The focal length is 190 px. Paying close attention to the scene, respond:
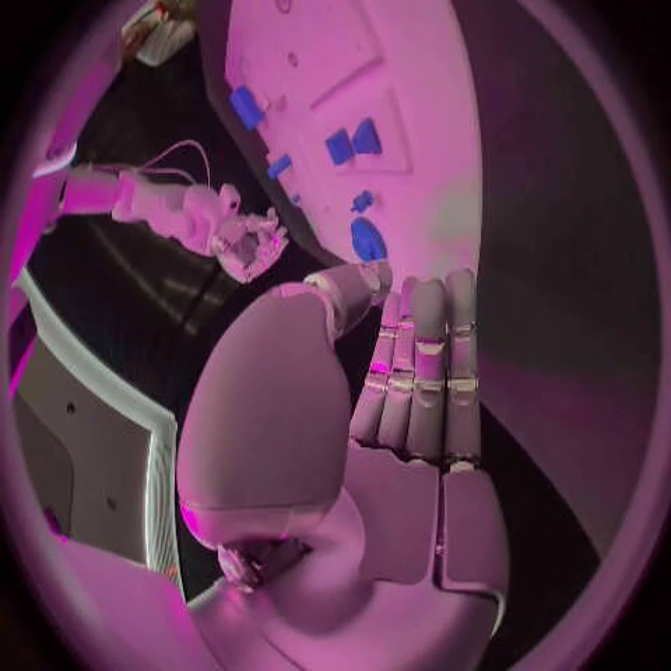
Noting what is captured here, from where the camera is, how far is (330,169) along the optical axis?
7.32 inches

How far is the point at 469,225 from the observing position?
10.7 cm

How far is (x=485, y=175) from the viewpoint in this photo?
0.247ft

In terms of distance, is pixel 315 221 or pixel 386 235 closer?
pixel 386 235

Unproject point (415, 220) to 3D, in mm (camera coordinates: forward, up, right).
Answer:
(144, 80, 68)

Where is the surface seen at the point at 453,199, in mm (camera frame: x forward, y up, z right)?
(103, 75, 80)

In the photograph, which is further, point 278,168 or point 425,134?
point 278,168

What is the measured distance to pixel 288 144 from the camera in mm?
211

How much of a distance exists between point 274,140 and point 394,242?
0.775ft

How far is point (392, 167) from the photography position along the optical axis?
12.1 cm

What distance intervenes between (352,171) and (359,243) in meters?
0.074

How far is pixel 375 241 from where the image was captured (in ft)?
0.652

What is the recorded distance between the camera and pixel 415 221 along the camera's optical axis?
145mm

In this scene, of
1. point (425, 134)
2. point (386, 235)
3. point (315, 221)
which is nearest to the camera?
point (425, 134)

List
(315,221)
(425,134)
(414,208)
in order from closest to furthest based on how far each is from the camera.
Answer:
1. (425,134)
2. (414,208)
3. (315,221)

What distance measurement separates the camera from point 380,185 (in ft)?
0.486

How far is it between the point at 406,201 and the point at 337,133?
7.6cm

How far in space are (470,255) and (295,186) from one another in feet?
0.943

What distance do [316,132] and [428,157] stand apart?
12.7cm

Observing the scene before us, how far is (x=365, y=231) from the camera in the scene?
20.0 cm

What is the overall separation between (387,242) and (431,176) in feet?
0.306

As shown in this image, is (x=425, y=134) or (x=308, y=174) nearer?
(x=425, y=134)

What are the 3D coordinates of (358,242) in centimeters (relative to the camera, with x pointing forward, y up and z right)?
(22.2, 9.2, 2.6)
